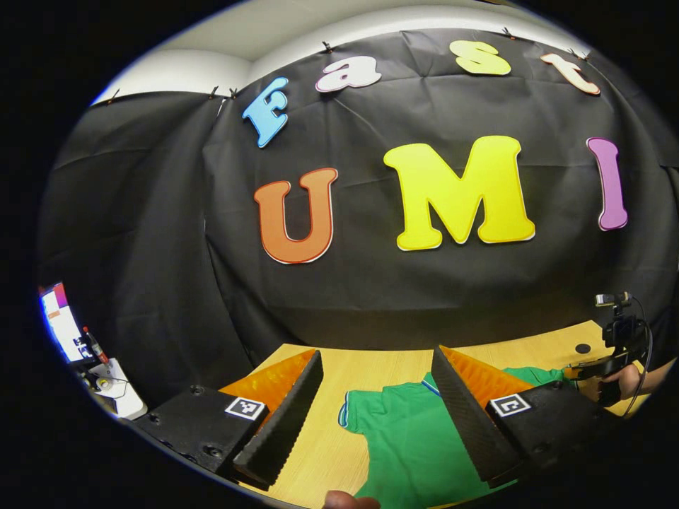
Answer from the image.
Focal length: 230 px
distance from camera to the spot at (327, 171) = 60 cm
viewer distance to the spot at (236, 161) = 75 cm
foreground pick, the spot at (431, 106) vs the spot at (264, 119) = The spot at (431, 106)
